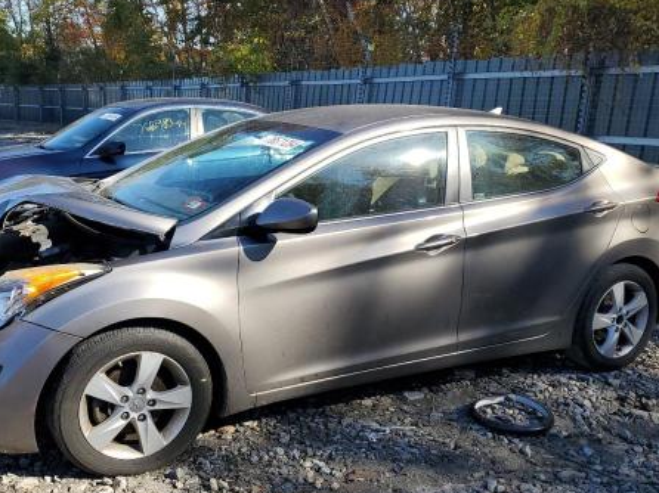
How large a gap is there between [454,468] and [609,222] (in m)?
1.79

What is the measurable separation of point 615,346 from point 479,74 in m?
7.90

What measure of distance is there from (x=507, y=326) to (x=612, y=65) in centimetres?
665

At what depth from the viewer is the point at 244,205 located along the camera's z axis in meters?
3.28

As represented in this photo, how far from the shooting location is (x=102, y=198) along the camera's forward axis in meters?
3.71

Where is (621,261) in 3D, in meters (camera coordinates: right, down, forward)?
(1.71, 0.09, 4.27)

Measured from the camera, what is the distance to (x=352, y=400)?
3.87 meters

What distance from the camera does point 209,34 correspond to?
3108cm

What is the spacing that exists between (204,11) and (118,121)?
25.9 m

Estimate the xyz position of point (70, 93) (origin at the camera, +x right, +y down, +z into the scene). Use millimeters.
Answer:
(-10661, -6276, 29387)

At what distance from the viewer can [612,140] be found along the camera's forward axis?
951cm

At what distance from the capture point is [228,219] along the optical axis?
3243 millimetres

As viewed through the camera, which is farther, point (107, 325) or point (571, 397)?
point (571, 397)

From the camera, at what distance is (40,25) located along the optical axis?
4257 cm

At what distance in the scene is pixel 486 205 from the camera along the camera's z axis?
3812 mm

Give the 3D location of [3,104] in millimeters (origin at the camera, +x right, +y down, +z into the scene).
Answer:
(-16090, -7032, 35180)

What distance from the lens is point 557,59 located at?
9.98m

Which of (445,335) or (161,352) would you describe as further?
(445,335)

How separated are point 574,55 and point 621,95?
0.84 metres

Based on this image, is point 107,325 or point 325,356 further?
point 325,356

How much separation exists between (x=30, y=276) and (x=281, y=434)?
141 centimetres
